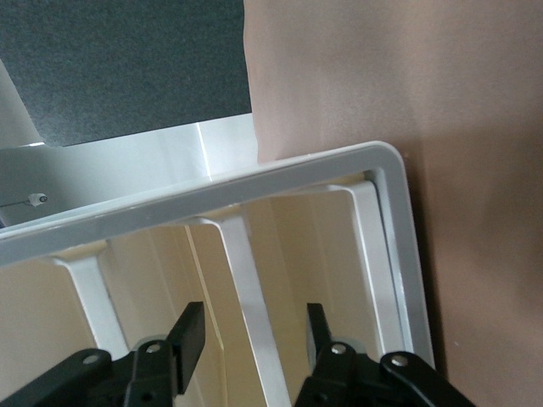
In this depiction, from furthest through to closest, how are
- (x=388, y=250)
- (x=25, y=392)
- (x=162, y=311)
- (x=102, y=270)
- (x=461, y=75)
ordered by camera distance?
(x=162, y=311)
(x=388, y=250)
(x=102, y=270)
(x=461, y=75)
(x=25, y=392)

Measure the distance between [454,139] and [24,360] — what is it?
0.239 metres

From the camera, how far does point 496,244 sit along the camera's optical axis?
12.4 cm

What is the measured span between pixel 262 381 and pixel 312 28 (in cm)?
23.9

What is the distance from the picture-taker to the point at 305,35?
10.39 inches

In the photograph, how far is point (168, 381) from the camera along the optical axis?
0.295 feet

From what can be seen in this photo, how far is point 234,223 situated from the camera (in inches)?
5.83

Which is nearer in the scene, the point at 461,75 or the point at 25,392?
the point at 25,392

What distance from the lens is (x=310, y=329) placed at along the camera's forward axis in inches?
5.31

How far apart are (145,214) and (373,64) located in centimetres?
14.0

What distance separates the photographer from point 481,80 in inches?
4.48

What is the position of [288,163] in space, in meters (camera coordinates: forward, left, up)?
(0.149, -0.007, 0.020)

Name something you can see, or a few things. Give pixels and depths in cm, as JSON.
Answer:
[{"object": "cabinet", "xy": [254, 182], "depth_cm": 14.4}]

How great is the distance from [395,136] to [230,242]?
102 mm

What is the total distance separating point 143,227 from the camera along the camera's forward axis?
0.453 feet

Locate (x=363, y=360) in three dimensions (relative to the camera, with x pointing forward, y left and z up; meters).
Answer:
(0.117, -0.032, -0.055)

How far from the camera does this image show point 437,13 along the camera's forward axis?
0.126 meters

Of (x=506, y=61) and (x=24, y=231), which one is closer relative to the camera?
(x=506, y=61)
